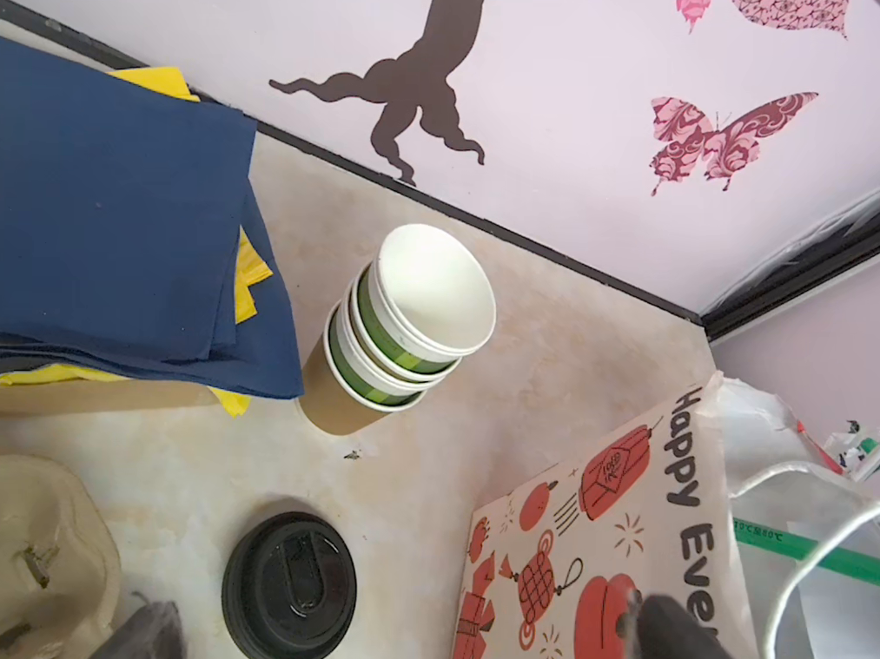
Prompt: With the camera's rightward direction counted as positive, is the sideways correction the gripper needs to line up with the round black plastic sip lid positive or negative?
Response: Negative

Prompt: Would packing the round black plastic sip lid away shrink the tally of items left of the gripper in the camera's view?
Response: Yes

